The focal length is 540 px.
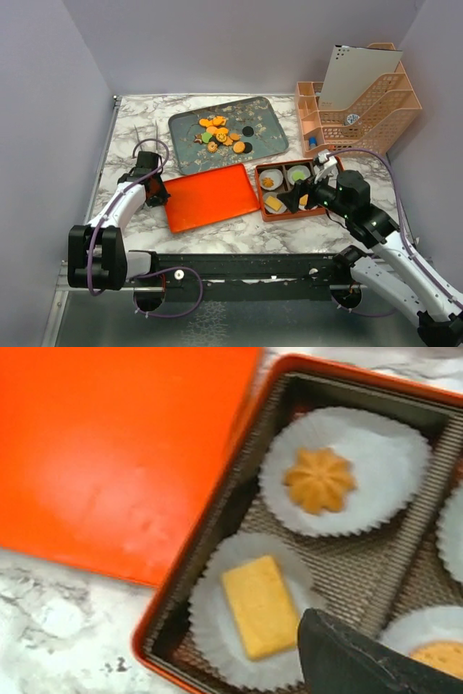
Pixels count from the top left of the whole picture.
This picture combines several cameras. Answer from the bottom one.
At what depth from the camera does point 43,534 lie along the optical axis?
0.39 metres

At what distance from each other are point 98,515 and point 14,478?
0.09m

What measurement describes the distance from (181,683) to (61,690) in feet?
0.38

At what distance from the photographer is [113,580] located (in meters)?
0.36

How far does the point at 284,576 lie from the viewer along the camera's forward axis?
12.60 inches

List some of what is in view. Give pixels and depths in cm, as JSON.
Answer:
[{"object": "box", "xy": [202, 522], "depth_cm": 31.6}]

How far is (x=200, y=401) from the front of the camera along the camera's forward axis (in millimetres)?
397

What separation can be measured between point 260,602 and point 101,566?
124mm

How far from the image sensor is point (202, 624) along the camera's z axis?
12.53 inches

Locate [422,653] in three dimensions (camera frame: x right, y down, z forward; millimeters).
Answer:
(97, 68, 286)

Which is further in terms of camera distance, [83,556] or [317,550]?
[83,556]

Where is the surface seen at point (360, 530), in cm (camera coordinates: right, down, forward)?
(7.1, 0.6, 31.1)

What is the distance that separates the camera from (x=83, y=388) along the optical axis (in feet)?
1.39

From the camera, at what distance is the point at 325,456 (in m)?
0.33

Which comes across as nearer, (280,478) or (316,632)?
(316,632)

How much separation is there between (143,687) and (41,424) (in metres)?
0.23

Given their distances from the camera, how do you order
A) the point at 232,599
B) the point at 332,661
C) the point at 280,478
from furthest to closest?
the point at 280,478
the point at 232,599
the point at 332,661

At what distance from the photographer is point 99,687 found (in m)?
0.34
